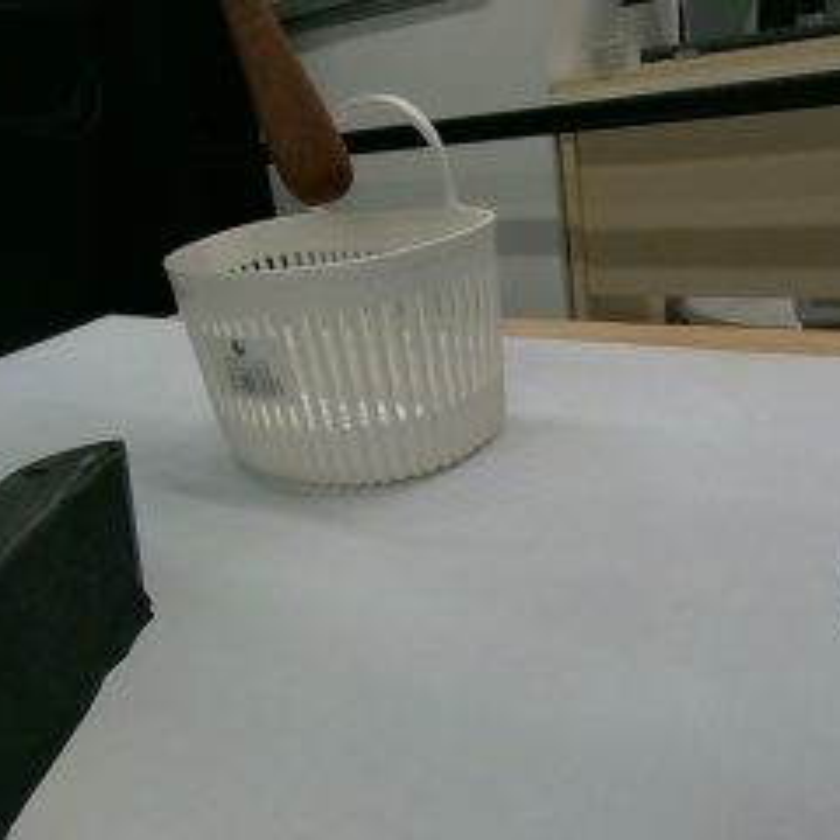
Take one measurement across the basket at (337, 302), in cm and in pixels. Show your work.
Real size: about 13.9 cm
Edges: (197, 353), (495, 250)
Apparent size = sqrt((495 - 197)^2 + (353 - 250)^2) = 315 px
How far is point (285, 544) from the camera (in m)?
0.303
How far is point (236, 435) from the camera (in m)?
0.358
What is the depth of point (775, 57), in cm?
120.9
